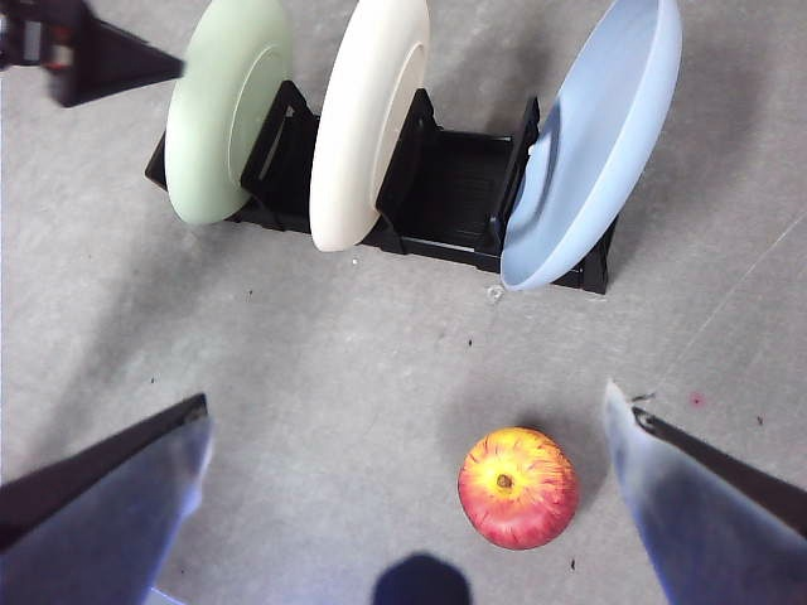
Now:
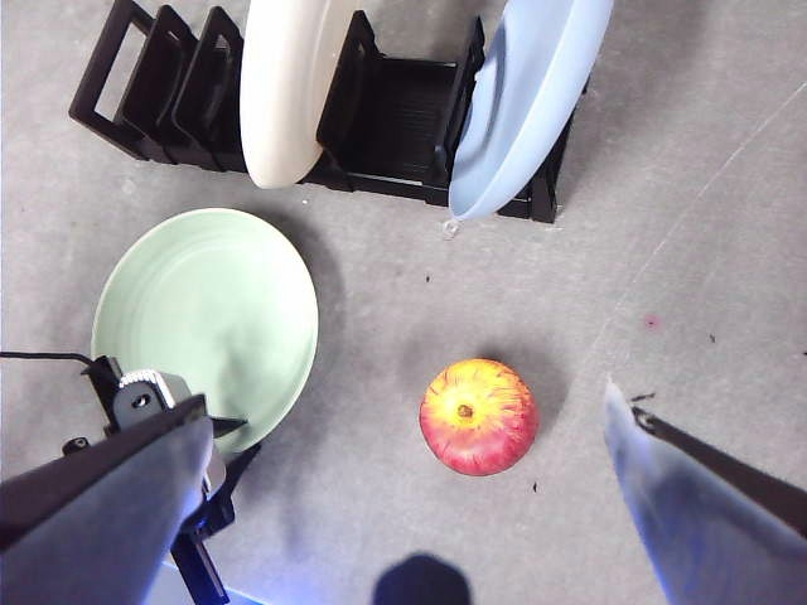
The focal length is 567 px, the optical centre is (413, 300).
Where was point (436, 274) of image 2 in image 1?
[479, 338]
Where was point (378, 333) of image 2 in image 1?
[419, 394]
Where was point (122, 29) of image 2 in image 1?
hidden
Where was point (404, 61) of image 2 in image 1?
[458, 133]
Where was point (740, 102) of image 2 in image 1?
[788, 185]
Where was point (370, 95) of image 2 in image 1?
[421, 164]
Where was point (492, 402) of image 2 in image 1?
[532, 475]
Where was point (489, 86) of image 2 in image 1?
[543, 160]
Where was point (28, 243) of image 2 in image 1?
[92, 288]
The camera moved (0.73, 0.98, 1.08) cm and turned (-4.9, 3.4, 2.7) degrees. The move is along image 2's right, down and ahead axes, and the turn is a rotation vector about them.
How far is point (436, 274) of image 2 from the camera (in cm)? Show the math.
Same point in image 1: (479, 338)
Lens distortion: small
With the camera's turn undone = (479, 338) rotated by (4.9, -3.4, -2.7) degrees = (446, 287)
Disparity in y = 287 - 274 = 13 px
Pixels from centre = 287 - 300 = -13 px
Depth = (focal length × move down - pixels from centre × move ahead) / disparity = (567 × 0.98 - (-13) × 1.08) / 13 = (555.66 - (-14.04)) / 13 = 569.7 / 13 = 43.8 cm
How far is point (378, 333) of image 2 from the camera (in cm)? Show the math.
Same point in image 1: (419, 394)
Lens distortion: small
With the camera's turn undone = (419, 394) rotated by (4.9, -3.4, -2.7) degrees = (389, 345)
Disparity in y = 345 - 333 = 12 px
Pixels from centre = 345 - 300 = 45 px
Depth = (focal length × move down - pixels from centre × move ahead) / disparity = (567 × 0.98 - 45 × 1.08) / 12 = (555.66 - 48.6) / 12 = 507.06 / 12 = 42.3 cm
